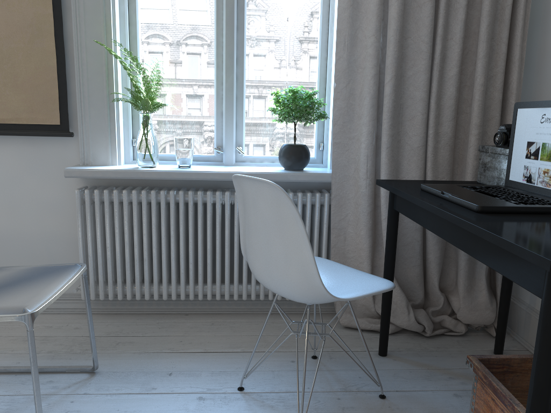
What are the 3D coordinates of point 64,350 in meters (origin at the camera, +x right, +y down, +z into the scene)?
(-0.90, 0.58, 2.04)

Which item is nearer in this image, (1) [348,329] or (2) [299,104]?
(2) [299,104]

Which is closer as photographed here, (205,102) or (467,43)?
(467,43)

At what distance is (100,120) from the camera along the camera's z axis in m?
2.27

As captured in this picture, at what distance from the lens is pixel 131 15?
2299 mm

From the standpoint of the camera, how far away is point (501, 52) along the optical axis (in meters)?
2.10

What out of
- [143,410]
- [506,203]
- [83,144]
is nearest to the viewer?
[506,203]

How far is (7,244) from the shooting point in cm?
238

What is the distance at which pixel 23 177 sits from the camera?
7.62 ft

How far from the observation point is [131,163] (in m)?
2.41

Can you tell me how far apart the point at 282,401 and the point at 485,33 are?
5.64 feet

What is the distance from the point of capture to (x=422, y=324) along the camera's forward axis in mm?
2221

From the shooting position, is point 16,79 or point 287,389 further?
point 16,79

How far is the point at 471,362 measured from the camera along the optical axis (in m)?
1.47

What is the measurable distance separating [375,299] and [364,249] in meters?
0.26

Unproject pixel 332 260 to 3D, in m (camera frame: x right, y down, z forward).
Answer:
(0.28, 0.22, 2.30)

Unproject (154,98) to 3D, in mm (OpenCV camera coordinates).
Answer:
(-563, -541, 2212)

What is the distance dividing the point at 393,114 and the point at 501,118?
1.77 ft

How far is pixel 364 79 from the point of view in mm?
2101

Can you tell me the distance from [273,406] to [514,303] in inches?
52.8

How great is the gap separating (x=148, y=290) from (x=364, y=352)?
1060 mm

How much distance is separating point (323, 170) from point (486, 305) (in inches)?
38.5

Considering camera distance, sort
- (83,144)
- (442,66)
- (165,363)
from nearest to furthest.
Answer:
(165,363), (442,66), (83,144)
